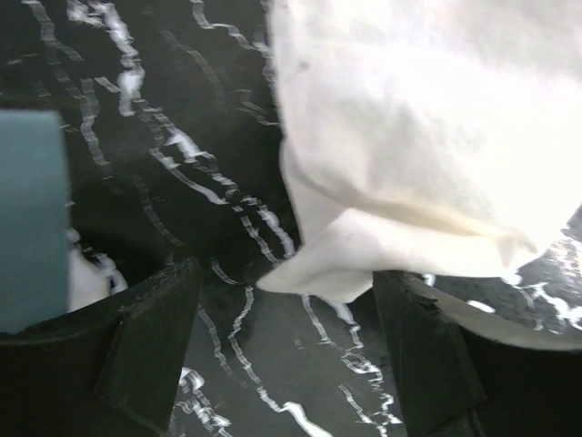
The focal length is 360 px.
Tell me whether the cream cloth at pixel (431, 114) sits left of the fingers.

nope

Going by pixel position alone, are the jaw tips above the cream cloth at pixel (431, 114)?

nope

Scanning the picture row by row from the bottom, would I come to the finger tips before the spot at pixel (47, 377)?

nope

